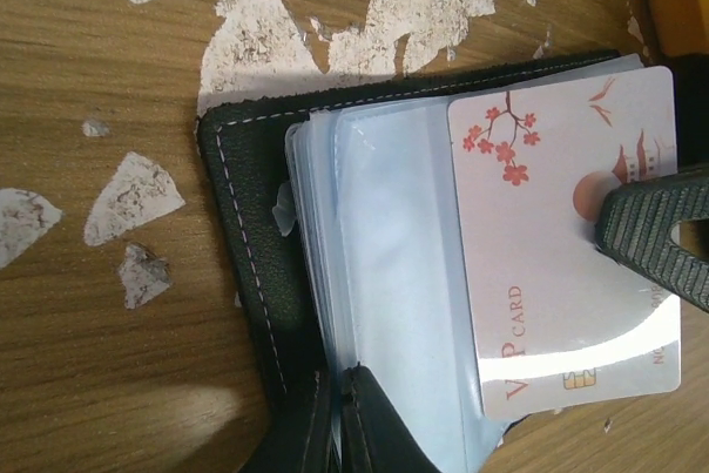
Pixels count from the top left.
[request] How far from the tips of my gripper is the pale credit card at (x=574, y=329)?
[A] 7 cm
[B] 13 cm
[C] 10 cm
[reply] [A]
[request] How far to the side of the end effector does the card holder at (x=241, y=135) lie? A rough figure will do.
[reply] Left: 2 cm
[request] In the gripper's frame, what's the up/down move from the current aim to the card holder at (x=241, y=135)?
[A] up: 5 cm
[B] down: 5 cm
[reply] [A]
